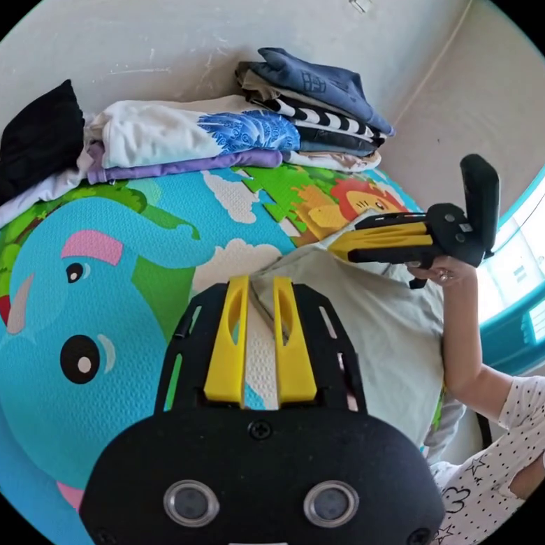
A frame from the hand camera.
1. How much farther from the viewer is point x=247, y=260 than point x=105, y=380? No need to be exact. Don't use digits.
fifteen centimetres
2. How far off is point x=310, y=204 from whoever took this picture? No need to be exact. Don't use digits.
forty-two centimetres
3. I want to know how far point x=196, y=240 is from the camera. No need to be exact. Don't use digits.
twenty-seven centimetres
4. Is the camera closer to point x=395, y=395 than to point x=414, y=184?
yes
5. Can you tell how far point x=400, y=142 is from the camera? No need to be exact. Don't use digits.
one hundred thirty-six centimetres
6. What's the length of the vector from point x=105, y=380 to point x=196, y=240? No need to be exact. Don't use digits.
twenty-two centimetres
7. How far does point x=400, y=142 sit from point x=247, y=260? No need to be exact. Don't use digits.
two hundred one centimetres
